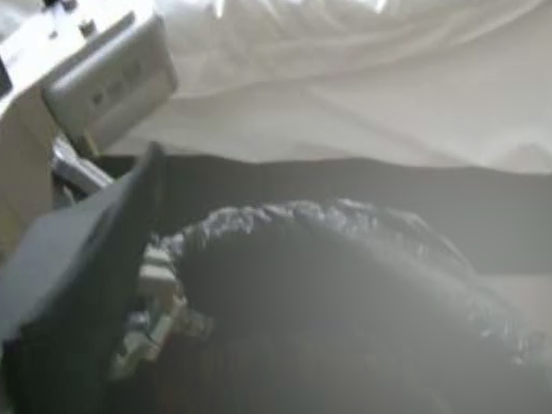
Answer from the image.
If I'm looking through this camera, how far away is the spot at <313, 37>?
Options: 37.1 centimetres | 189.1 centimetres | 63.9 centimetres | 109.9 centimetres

63.9 centimetres

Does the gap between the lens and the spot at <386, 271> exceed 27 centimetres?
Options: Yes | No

No

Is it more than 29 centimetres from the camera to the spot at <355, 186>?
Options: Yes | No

Yes

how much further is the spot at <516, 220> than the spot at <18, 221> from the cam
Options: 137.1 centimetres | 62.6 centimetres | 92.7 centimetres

62.6 centimetres

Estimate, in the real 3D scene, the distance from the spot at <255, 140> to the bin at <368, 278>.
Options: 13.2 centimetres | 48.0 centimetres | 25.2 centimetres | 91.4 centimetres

48.0 centimetres

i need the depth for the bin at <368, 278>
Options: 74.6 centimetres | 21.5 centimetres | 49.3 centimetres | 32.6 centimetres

21.5 centimetres

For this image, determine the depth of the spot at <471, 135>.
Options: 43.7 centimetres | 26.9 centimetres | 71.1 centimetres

71.1 centimetres

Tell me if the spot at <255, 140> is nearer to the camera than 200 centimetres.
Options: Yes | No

Yes

